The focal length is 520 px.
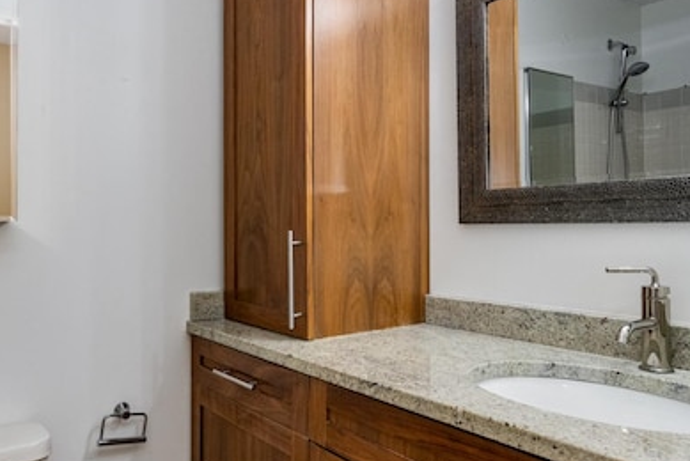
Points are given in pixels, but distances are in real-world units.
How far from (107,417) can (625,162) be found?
1.48 metres

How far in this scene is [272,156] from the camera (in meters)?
1.44

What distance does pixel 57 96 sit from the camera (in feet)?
4.37

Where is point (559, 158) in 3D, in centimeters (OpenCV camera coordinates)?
(52, -18, 139)

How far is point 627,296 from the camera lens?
4.14ft

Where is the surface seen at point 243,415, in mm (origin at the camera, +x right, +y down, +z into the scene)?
(-276, 499, 1359)

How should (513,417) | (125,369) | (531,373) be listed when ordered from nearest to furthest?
(513,417) < (531,373) < (125,369)

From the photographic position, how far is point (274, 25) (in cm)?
144

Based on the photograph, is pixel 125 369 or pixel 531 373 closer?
pixel 531 373

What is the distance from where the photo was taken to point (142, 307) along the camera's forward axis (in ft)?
4.87

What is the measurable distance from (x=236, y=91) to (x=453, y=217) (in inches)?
30.1

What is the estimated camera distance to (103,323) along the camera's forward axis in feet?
4.62

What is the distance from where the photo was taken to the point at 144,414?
1.48 m

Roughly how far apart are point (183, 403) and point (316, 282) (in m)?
0.64

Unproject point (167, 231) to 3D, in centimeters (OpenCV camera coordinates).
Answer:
(-55, 0, 154)

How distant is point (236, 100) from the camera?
5.25 ft

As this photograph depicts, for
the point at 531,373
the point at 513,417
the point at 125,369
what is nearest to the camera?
the point at 513,417

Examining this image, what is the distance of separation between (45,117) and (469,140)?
118cm

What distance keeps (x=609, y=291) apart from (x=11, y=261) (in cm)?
147

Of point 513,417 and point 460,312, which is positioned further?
point 460,312

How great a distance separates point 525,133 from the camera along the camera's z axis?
1467 millimetres

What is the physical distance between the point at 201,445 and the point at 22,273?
0.75 m
